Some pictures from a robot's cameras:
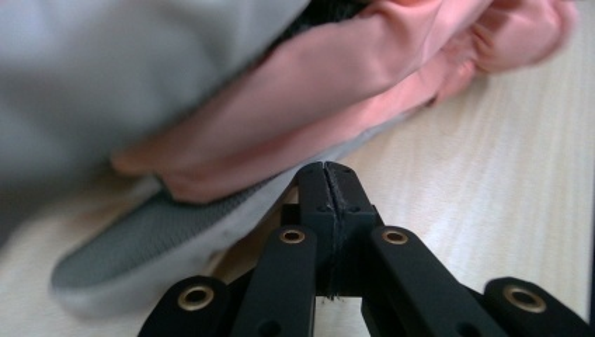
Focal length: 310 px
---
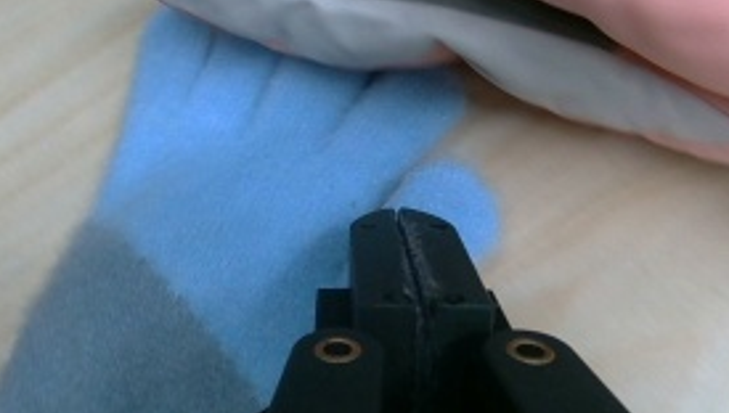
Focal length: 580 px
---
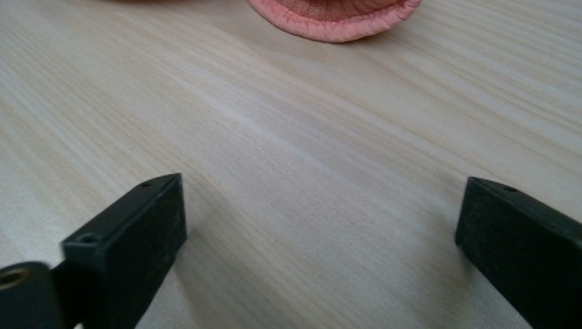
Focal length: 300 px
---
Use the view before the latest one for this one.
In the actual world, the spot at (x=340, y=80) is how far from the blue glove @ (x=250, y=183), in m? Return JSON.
{"result_m": 0.032}

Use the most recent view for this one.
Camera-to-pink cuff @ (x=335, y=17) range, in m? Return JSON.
{"result_m": 0.135}

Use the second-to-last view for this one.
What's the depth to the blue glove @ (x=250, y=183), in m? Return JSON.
{"result_m": 0.126}

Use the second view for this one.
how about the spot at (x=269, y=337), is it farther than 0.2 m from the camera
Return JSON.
{"result": false}

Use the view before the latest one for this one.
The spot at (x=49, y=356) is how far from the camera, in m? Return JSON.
{"result_m": 0.114}

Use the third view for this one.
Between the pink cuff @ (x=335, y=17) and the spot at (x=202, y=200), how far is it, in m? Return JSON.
{"result_m": 0.099}

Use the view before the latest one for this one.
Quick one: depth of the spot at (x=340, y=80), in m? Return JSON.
{"result_m": 0.134}

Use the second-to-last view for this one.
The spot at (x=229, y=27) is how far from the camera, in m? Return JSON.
{"result_m": 0.119}

